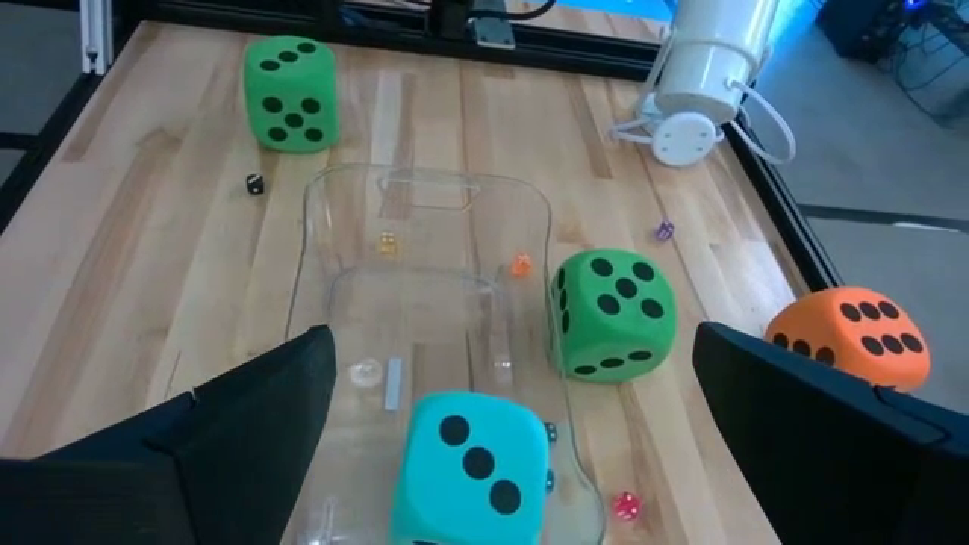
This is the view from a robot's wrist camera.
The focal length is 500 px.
Q: Which side is the green die located at (291, 65) on compared to the tiny purple die located at (663, 232) in the image, right or left?
A) right
B) left
A: B
Q: From the camera's view, to reach the teal die located at (470, 494), which way must the small black die located at (253, 180) travel horizontally?
A) right
B) left
A: A
Q: Is the green die located at (291, 65) under 20 cm wide?
A) No
B) Yes
A: B
